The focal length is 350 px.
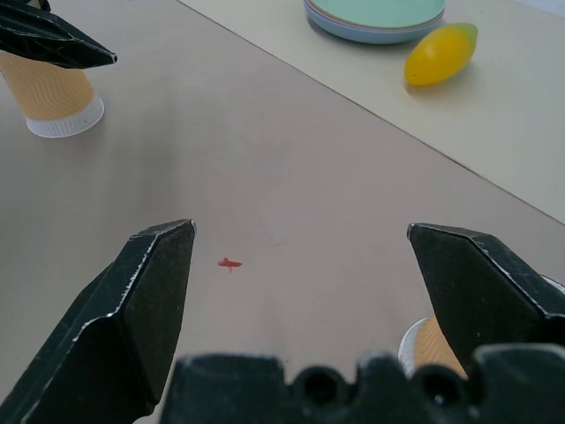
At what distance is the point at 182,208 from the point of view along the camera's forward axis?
0.282m

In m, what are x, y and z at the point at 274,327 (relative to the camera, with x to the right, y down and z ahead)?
(-0.002, 0.075, 0.224)

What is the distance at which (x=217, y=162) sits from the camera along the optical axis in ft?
1.036

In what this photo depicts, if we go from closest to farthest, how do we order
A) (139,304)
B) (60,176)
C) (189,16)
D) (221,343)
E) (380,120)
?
(139,304) < (221,343) < (60,176) < (380,120) < (189,16)

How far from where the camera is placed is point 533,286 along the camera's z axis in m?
0.061

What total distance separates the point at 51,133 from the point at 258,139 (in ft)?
0.649

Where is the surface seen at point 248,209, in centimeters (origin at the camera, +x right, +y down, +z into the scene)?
(-2.3, 0.0, 28.3)

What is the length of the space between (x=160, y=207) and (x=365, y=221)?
0.165 m

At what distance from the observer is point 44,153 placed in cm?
32.1

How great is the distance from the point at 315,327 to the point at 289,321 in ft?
0.057

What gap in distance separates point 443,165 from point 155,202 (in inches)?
10.12

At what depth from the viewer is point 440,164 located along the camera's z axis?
1.052ft

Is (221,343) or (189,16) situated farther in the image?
(189,16)

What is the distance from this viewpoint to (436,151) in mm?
333

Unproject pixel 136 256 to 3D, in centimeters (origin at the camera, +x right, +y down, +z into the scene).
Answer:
(-2.7, 0.9, 6.8)

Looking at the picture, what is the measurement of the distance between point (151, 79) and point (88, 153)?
0.125m

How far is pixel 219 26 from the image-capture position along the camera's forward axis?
0.475m

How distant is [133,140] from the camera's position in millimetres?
334

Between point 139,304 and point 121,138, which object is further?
point 121,138

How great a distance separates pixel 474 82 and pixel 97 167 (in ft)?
1.366

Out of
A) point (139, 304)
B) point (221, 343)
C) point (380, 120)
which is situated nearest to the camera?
point (139, 304)

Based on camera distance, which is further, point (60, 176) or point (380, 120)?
point (380, 120)

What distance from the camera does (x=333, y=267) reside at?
25.2cm
